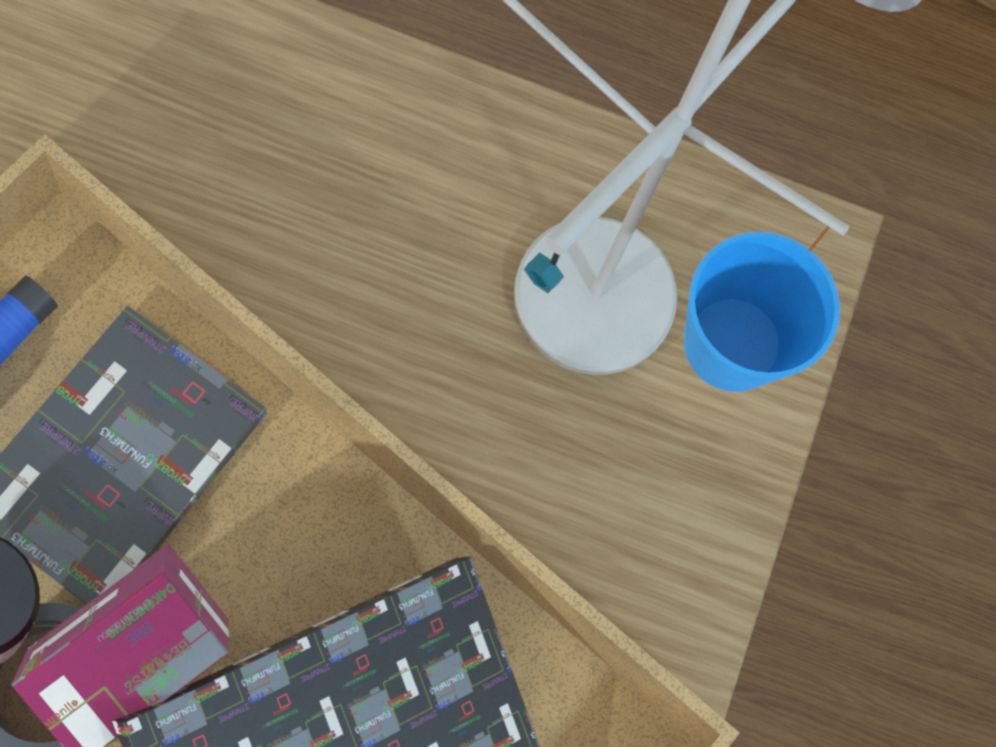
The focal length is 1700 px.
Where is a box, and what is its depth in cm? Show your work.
Position in the image: (123, 651)
Endpoints: (39, 717), (206, 591)
Apparent span = √((206 - 39)² + (717 - 591)²) = 209 px
True span ≈ 12.3 cm
Distance from the camera = focal length · true span / apparent span = 1700 · 12.3 / 209 = 100.0 cm
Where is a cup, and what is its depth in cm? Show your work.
Position in the image: (759, 311)
Endpoints: (684, 333), (832, 280)
Apparent span = √((832 - 684)² + (333 - 280)²) = 157 px
True span ≈ 8.6 cm
Distance from the camera = focal length · true span / apparent span = 1700 · 8.6 / 157 = 93.1 cm
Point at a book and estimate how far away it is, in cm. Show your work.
Position in the image: (119, 456)
Endpoints: (45, 401), (184, 514)
Apparent span = √((184 - 45)² + (514 - 401)²) = 179 px
True span ≈ 12.2 cm
Distance from the camera = focal length · true span / apparent span = 1700 · 12.2 / 179 = 115.9 cm
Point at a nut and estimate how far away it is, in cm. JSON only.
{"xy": [544, 273], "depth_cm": 92.6}
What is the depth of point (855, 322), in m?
2.180
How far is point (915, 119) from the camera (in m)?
2.269
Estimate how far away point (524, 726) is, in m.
1.093
